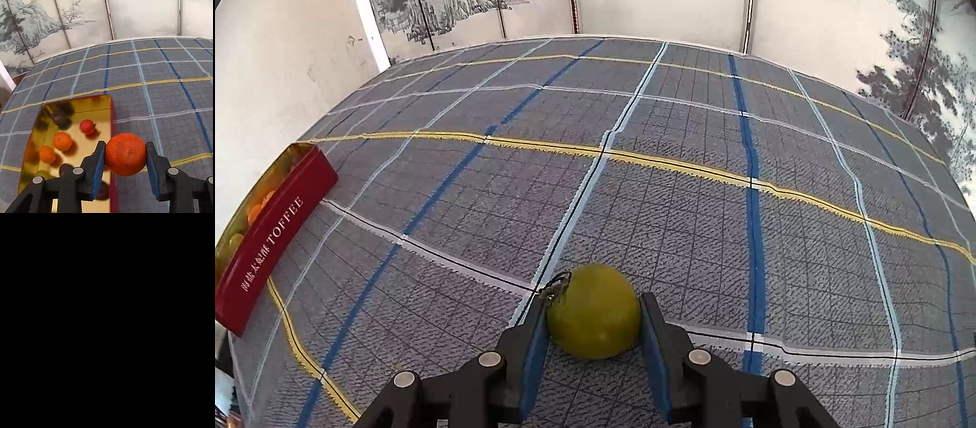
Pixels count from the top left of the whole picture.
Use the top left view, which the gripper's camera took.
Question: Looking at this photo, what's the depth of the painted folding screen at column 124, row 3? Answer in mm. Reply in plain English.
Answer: The camera sees the painted folding screen at column 124, row 3 at a depth of 707 mm.

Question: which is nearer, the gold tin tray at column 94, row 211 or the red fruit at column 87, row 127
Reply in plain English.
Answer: Of the red fruit at column 87, row 127 and the gold tin tray at column 94, row 211, the one nearer the lens is the gold tin tray.

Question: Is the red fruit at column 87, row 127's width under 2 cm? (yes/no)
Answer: no

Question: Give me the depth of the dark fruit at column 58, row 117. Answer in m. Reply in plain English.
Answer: Relative to the camera, the dark fruit at column 58, row 117 sits at a depth of 0.292 m.

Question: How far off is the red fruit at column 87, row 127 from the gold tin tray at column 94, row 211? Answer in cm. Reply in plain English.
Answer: In the real scene, the gold tin tray at column 94, row 211 and the red fruit at column 87, row 127 are separated by 16.2 cm, point to point.

